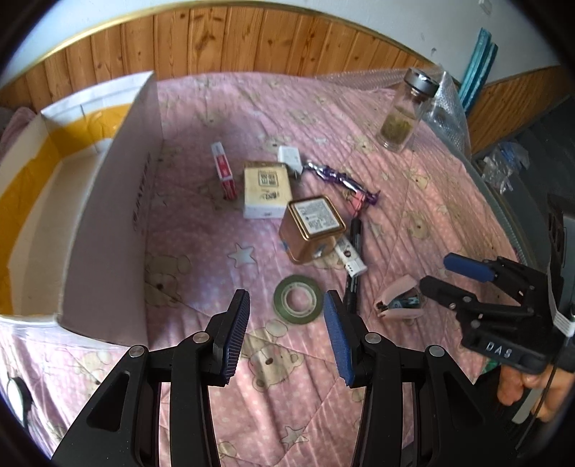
How far is the gold tin seen at (311, 227) to the purple wrapper seen at (341, 179)? In inches, please.
Answer:
roughly 5.0 in
How far is the cream box seen at (266, 194) to the pink stapler seen at (398, 301)? In inches, please.
Answer:
roughly 7.2 in
How far is the black marker seen at (352, 292) to the red card pack seen at (224, 174)? In inches, please.
Answer:
roughly 7.1 in
How far is the green tape roll seen at (297, 299) to the white open box seen at (104, 200)? In inches, please.
Answer:
roughly 7.2 in
How far is the white charger seen at (289, 156) to the spot at pixel (431, 146)? In inches, please.
Answer:
roughly 18.7 in
How far is the spot at pixel (219, 186) to the spot at pixel (203, 255)? In inches, please.
Answer:
roughly 3.7 in
